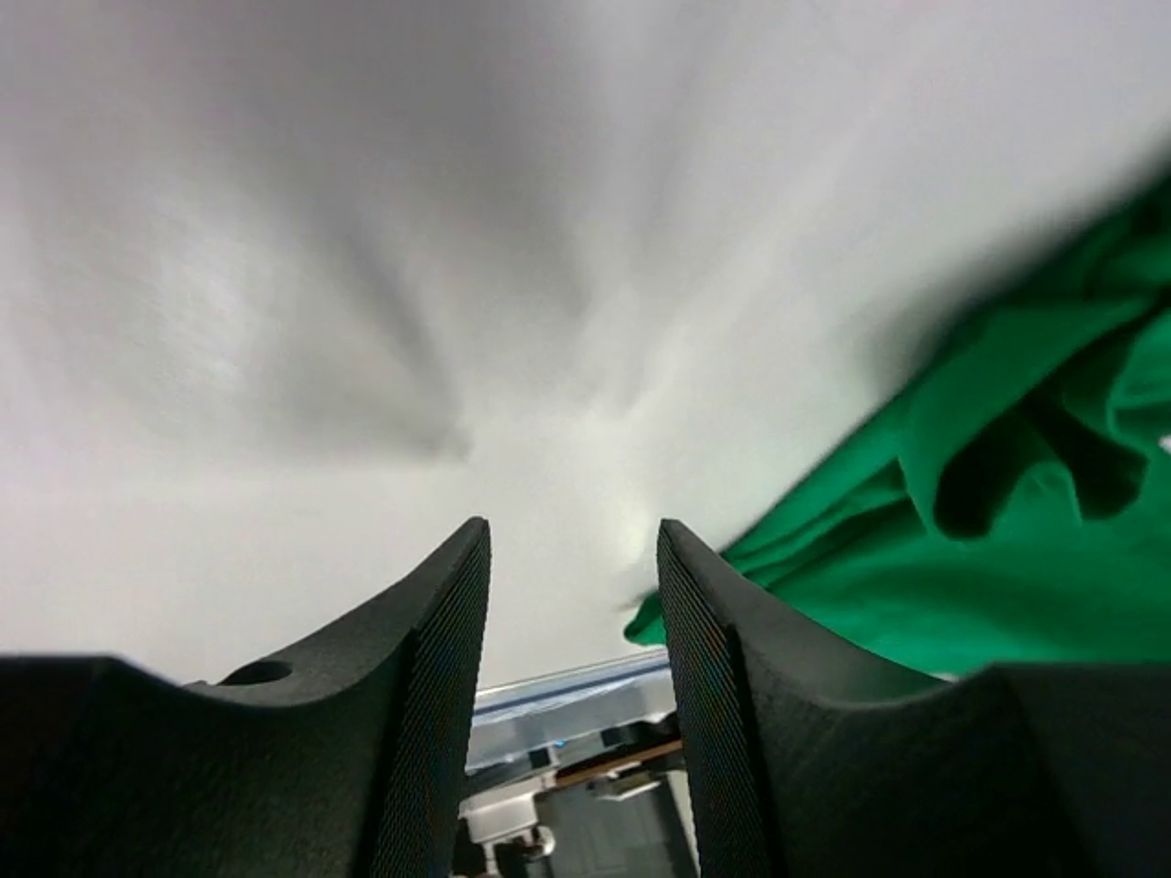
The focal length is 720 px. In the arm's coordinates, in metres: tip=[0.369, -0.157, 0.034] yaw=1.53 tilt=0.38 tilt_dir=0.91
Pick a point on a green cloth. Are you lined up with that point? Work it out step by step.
Green cloth: pixel (990, 522)
Spot straight below the gripper: (540, 439)
Error right in the image ≈ 0.091 m
Error up in the image ≈ -0.009 m
Image right, in the arm's axes = (cos(yaw), sin(yaw)) = (cos(1.53), sin(1.53)) = (0.041, 0.999)
Image up, in the arm's axes = (-sin(yaw), cos(yaw)) = (-0.999, 0.041)
Move = error right * image right + error up * image up = 0.091 * (0.041, 0.999) + (-0.009) * (-0.999, 0.041) = (0.013, 0.091) m
New position = tip + move = (0.369, -0.157) + (0.013, 0.091) = (0.382, -0.066) m
Distance to move = sqrt(0.013^2 + 0.091^2) = 0.092 m
Lined up (within 0.02 m)? 0.092 >= 0.02, so no
